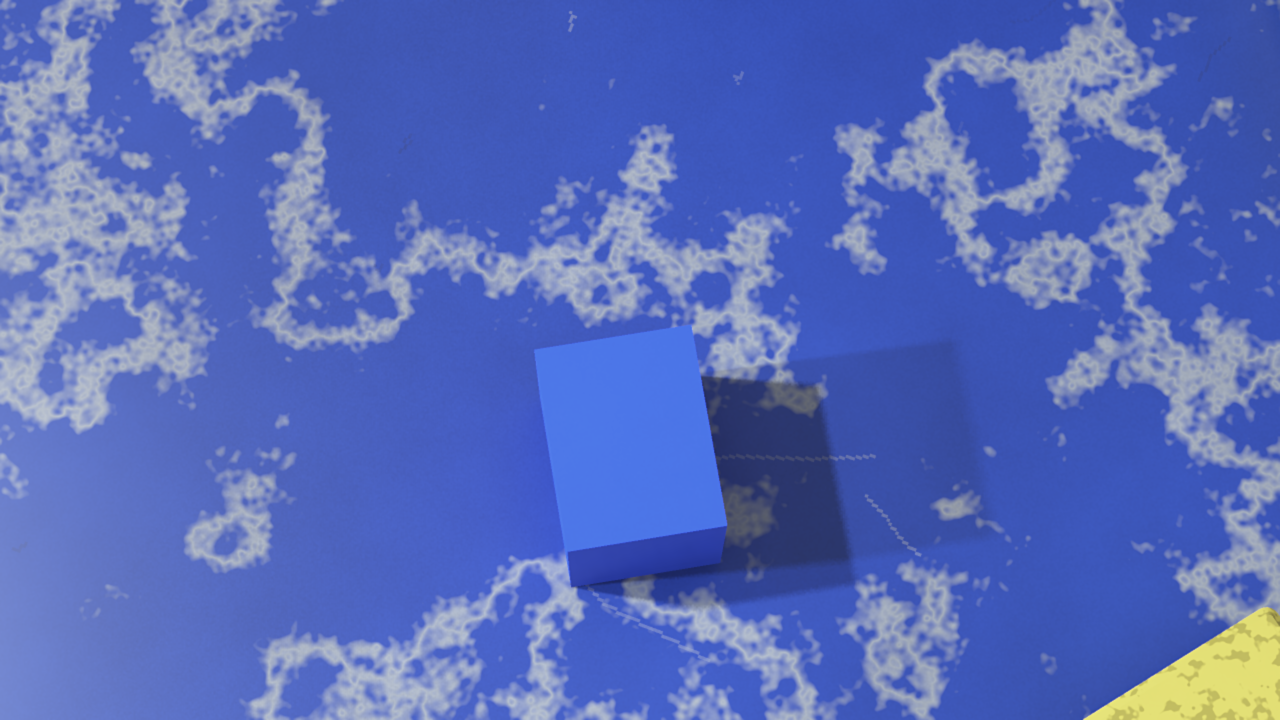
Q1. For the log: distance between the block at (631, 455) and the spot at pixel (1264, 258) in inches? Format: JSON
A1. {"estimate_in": 6.6}

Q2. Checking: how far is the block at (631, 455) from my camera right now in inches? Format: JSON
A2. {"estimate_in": 23.0}

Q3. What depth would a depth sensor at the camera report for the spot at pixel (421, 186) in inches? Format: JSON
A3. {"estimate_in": 25.5}

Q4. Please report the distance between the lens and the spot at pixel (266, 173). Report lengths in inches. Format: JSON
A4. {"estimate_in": 25.5}

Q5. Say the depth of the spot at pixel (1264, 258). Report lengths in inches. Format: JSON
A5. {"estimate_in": 25.3}

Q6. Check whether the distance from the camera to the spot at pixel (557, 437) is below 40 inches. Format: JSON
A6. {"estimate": true}

